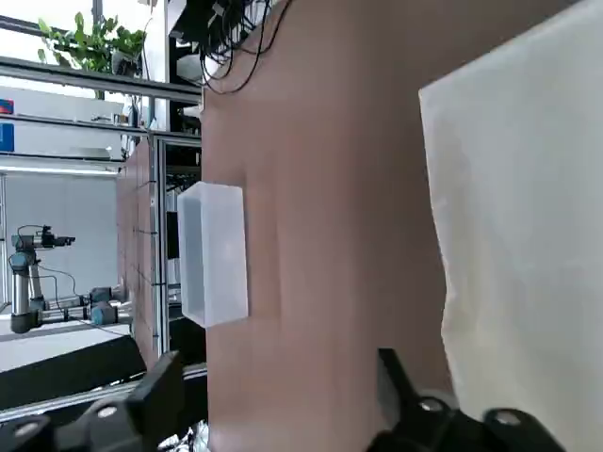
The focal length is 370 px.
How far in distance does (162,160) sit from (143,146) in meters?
0.213

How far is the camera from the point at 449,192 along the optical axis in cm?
36.1

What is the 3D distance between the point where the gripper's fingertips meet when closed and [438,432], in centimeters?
8.0

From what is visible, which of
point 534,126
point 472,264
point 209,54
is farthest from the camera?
point 209,54

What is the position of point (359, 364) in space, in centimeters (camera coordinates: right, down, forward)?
(7.6, 18.4, 48.7)

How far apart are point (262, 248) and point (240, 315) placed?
0.178m

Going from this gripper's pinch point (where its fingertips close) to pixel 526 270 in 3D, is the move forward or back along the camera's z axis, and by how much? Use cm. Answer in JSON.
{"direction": "forward", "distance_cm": 14.3}

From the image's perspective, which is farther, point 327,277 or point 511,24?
point 327,277

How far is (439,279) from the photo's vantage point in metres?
0.374

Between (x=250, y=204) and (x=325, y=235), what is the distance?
294mm

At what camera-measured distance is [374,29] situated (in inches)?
17.63

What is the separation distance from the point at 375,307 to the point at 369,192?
0.145 meters

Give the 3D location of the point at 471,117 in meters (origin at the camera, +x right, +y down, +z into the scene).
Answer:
(0.156, -0.102, 0.336)

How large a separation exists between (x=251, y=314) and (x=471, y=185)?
58.6 cm

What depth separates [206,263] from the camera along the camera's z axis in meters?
0.780

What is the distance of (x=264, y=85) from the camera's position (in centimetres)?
72.3

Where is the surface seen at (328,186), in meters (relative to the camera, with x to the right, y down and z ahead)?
(0.038, -0.060, 0.541)

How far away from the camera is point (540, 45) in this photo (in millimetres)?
282

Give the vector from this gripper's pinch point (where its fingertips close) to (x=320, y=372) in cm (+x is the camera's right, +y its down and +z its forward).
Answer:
(3.7, 17.2, 41.4)

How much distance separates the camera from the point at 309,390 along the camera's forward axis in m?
0.599

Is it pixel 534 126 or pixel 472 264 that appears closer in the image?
pixel 534 126

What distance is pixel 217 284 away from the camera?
2.590 ft

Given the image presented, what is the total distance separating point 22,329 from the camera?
6.493 ft

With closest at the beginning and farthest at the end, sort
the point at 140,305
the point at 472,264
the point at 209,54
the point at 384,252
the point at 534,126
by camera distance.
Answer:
the point at 534,126 < the point at 472,264 < the point at 384,252 < the point at 209,54 < the point at 140,305

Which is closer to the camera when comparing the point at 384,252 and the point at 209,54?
the point at 384,252

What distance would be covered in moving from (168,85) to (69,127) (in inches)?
27.06

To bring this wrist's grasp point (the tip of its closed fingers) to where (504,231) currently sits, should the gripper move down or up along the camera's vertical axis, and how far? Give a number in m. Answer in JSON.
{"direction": "up", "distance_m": 0.051}
